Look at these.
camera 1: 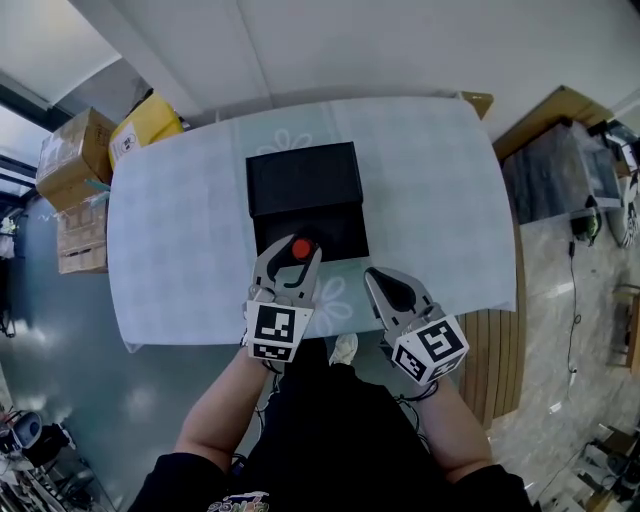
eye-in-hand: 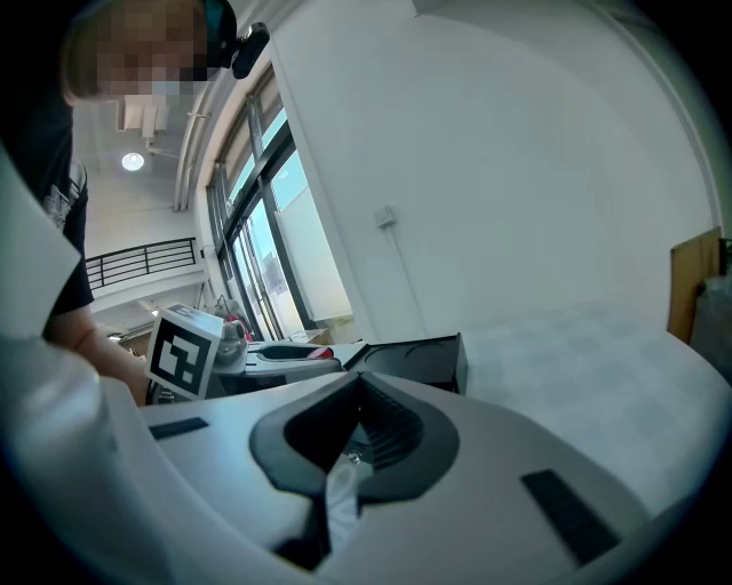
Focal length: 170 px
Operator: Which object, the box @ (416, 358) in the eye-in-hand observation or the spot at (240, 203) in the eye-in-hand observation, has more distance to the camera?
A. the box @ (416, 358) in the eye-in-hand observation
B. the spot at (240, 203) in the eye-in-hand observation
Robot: B. the spot at (240, 203) in the eye-in-hand observation
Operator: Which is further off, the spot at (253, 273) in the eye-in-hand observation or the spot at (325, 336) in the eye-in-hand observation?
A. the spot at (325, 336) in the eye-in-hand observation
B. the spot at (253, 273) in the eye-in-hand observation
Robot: B. the spot at (253, 273) in the eye-in-hand observation
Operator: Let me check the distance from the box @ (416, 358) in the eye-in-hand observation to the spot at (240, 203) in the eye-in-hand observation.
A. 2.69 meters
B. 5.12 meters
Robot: A. 2.69 meters
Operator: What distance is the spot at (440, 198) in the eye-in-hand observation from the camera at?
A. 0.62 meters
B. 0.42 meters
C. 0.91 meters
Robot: A. 0.62 meters
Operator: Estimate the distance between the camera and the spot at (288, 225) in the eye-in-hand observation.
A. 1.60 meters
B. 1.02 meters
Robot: A. 1.60 meters
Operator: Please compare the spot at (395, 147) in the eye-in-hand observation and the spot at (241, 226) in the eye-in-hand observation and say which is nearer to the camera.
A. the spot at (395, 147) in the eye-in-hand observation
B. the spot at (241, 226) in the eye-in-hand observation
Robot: A. the spot at (395, 147) in the eye-in-hand observation
